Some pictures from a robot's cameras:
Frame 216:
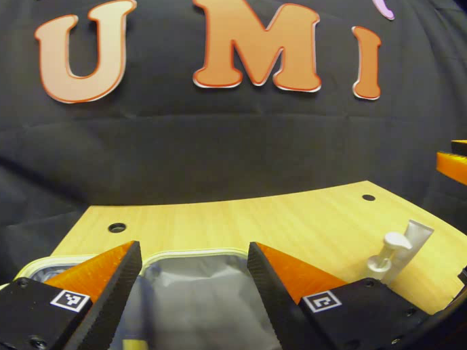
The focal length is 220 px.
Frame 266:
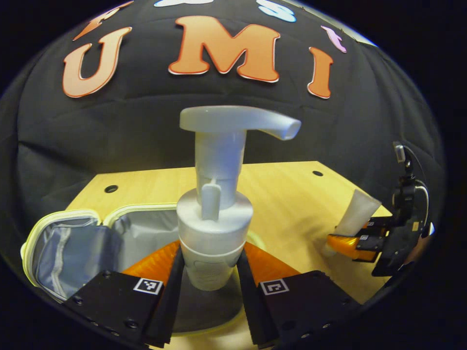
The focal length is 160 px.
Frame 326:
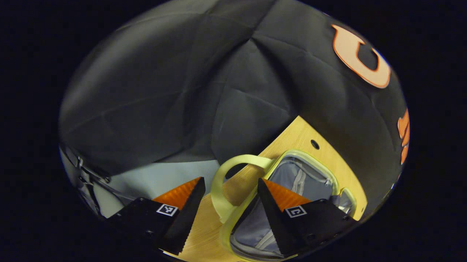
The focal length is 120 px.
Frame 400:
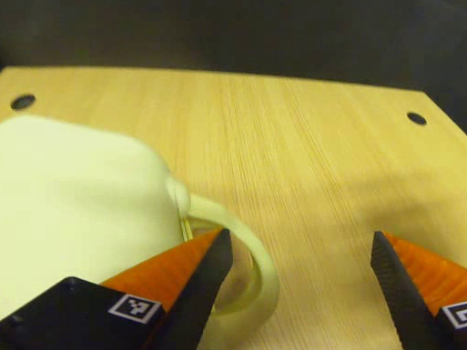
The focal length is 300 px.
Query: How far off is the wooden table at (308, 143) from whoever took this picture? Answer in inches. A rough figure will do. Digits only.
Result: 21
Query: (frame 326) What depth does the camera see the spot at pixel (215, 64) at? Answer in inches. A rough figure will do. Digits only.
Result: 18
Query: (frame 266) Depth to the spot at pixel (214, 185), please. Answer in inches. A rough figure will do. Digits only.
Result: 3
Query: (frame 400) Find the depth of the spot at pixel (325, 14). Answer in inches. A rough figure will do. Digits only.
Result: 19
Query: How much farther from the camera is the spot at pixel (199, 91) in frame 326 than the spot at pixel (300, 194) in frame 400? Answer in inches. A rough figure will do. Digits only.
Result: 3
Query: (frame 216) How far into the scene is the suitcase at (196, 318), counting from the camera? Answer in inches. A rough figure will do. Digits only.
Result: 11
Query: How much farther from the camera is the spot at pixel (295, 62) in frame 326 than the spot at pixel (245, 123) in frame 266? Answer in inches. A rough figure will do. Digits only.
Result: 13
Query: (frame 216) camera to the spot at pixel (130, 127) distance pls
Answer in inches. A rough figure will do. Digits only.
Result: 20
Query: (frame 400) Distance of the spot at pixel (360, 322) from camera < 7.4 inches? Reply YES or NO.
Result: NO
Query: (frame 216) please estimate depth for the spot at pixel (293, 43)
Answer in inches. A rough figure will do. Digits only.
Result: 19
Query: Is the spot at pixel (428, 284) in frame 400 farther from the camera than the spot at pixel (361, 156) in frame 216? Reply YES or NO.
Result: NO
